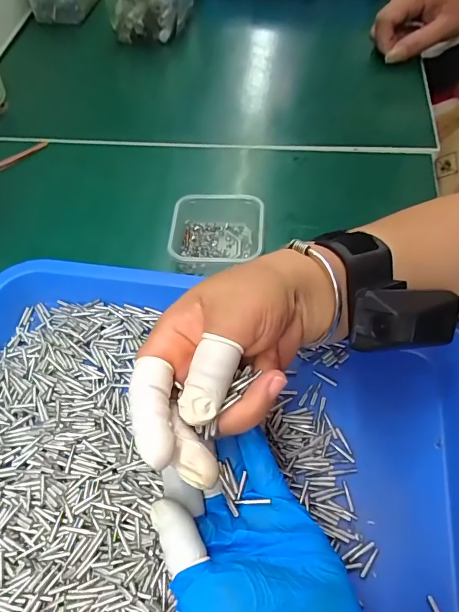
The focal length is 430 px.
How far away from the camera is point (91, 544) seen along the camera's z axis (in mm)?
241

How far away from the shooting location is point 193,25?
689mm

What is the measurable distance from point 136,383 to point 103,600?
145mm

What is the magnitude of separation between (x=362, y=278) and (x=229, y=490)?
0.471 ft

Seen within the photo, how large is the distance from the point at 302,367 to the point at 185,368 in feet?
0.48

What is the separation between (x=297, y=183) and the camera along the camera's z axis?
0.48 meters

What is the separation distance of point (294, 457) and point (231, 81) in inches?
25.00

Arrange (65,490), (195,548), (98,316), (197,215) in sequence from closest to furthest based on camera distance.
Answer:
(195,548) → (65,490) → (98,316) → (197,215)

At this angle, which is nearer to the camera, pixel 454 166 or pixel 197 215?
pixel 197 215

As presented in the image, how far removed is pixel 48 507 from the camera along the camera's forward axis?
0.835ft

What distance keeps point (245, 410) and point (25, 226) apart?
34.3 cm

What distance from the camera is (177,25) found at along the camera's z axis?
65.7cm

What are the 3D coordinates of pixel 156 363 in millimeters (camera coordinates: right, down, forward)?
(-35, 28, 197)

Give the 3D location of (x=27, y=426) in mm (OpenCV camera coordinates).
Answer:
(-149, 90, 294)

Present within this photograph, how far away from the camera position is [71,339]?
335 millimetres

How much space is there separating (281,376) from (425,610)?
167 millimetres

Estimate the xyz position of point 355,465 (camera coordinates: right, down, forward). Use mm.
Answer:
(83, 109, 288)

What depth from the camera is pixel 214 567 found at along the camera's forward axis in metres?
0.18

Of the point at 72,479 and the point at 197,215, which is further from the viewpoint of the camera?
the point at 197,215

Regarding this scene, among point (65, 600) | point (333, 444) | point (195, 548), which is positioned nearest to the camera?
point (195, 548)

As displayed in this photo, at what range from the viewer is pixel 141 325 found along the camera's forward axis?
35.0cm

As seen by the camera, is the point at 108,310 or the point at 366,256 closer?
the point at 366,256

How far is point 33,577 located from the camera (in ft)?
0.75
